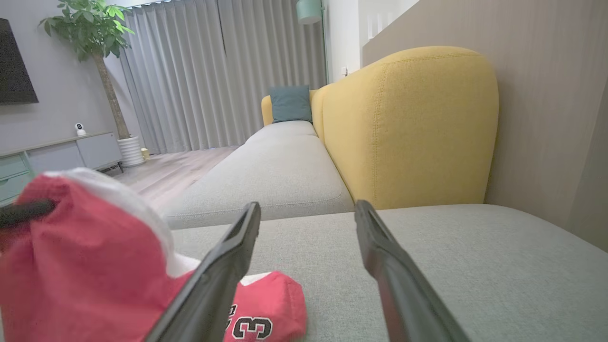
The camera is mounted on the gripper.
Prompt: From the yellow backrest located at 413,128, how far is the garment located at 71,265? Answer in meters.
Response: The actual distance between the yellow backrest located at 413,128 and the garment located at 71,265 is close to 0.563 m.

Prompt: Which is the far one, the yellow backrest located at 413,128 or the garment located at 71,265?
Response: Ranking the yellow backrest located at 413,128 and the garment located at 71,265 by depth, the farther comes out as the yellow backrest.

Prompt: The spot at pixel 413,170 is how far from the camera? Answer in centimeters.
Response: The spot at pixel 413,170 has a depth from the camera of 53.5 cm.

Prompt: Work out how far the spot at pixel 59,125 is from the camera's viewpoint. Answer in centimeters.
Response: The z-distance from the camera to the spot at pixel 59,125 is 239.0 cm.

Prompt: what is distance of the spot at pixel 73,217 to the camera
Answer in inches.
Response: The spot at pixel 73,217 has a depth from the camera of 7.1 in.

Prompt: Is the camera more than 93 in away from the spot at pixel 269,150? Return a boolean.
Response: False

